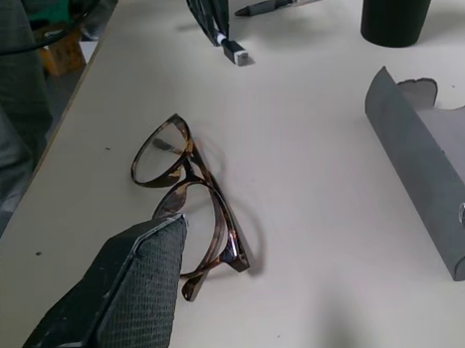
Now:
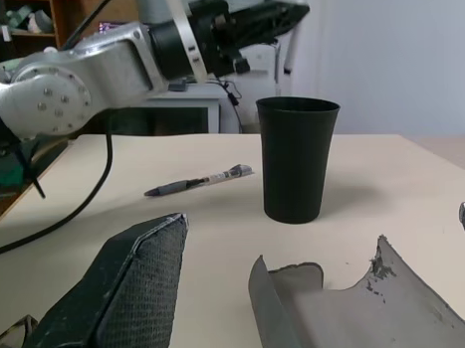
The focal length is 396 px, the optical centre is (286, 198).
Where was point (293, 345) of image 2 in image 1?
[431, 143]
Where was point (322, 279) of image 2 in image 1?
[435, 97]
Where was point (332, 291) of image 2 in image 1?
[442, 110]
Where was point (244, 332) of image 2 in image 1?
[364, 141]
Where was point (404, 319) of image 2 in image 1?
out of view
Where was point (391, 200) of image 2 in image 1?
out of view
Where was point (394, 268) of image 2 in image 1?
out of view
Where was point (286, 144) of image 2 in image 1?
out of view
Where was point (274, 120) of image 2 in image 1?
out of view
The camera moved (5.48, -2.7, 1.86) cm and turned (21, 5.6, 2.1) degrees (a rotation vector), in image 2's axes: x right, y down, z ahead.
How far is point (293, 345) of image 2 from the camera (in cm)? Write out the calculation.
Same point in image 1: (431, 143)
Lens distortion: small
Without the rotation = (431, 143) rotated by (-21, -5.6, -2.1) degrees = (390, 285)
Shift in x = 390 − 293 = 97 px
Pixels from centre = 390 − 286 = 104 px
Depth = (focal length × move right − pixels from centre × move ahead) / shift = (396 × 5.48 − 104 × 1.86) / 97 = (2170.08 − 193.44) / 97 = 1976.64 / 97 = 20.4 cm
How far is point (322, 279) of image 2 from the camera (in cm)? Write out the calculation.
Same point in image 1: (435, 97)
Lens distortion: small
Without the rotation = (435, 97) rotated by (-21, -5.6, -2.1) degrees = (388, 241)
Shift in x = 388 − 322 = 66 px
Pixels from centre = 388 − 286 = 102 px
Depth = (focal length × move right − pixels from centre × move ahead) / shift = (396 × 5.48 − 102 × 1.86) / 66 = (2170.08 − 189.72) / 66 = 1980.36 / 66 = 30.0 cm
